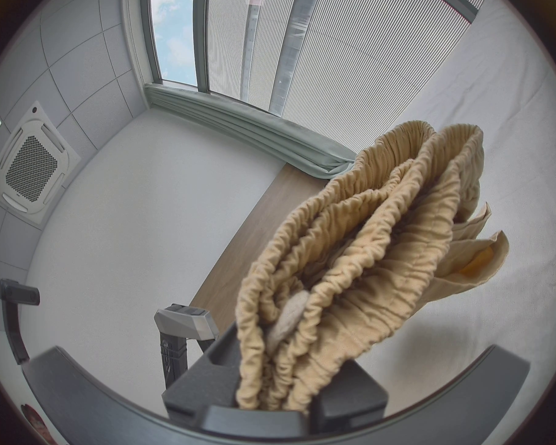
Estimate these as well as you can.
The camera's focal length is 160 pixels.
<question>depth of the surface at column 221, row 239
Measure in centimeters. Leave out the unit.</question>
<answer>105</answer>
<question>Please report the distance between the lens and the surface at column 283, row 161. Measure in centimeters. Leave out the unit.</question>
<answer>140</answer>
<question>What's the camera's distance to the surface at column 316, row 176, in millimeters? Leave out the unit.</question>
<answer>1257</answer>
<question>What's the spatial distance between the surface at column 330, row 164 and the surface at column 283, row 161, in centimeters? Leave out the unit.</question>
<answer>44</answer>
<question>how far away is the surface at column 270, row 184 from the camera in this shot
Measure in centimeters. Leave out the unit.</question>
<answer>124</answer>
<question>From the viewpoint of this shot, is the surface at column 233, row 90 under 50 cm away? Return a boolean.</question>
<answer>False</answer>
